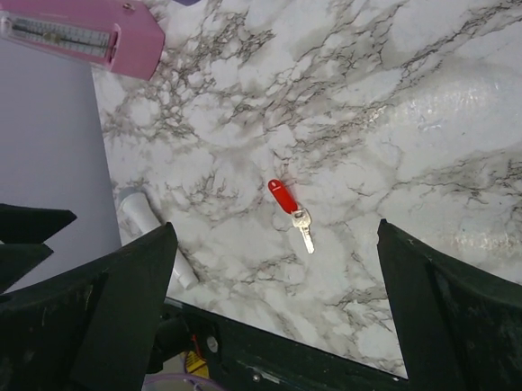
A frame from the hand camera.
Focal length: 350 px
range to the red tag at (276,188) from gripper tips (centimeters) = 26.7
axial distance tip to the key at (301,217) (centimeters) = 15.7
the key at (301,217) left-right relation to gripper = right
